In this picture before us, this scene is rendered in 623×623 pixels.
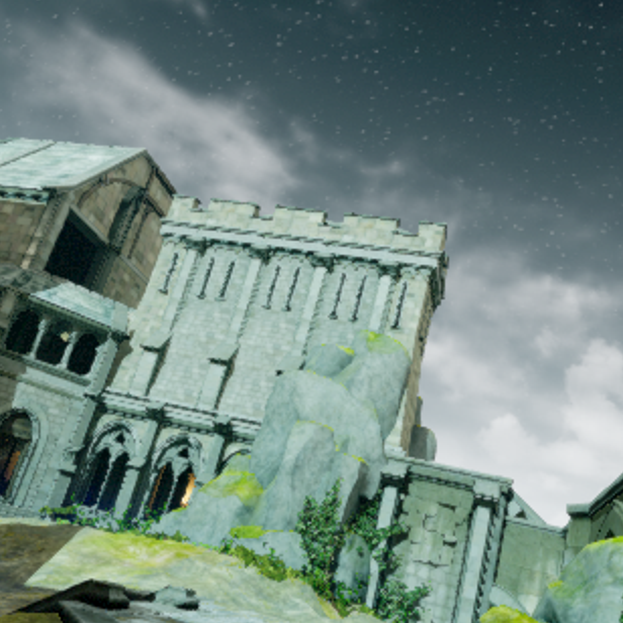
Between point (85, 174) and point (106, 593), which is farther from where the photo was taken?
point (85, 174)

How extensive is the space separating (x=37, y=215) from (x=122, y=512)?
14970 millimetres

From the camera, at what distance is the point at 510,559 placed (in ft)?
74.9

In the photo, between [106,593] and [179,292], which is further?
[179,292]

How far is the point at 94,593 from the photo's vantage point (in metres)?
10.0

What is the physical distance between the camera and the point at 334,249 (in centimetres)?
3023

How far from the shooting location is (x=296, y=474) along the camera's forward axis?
23.0 m

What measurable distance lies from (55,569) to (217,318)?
1510 centimetres

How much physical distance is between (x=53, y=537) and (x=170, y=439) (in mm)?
8963

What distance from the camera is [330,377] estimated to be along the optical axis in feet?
87.5

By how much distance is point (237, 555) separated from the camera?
780 inches

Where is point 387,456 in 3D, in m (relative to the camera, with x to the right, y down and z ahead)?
(2.98, 5.72, 24.88)

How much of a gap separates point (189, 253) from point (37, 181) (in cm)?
873

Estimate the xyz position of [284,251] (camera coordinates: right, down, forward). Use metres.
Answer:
(-1.27, -2.71, 31.00)

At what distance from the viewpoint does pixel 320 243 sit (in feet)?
100

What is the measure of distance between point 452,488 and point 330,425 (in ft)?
17.1

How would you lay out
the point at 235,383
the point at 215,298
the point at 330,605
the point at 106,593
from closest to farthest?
the point at 106,593, the point at 330,605, the point at 235,383, the point at 215,298

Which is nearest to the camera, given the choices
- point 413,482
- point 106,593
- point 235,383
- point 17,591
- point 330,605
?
point 106,593

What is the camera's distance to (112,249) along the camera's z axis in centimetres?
3533

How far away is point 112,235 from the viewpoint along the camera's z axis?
116ft

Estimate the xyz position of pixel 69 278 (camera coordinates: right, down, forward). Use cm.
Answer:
(-1827, -234, 4991)

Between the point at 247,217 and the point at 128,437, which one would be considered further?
the point at 247,217

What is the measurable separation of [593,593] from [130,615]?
277 inches
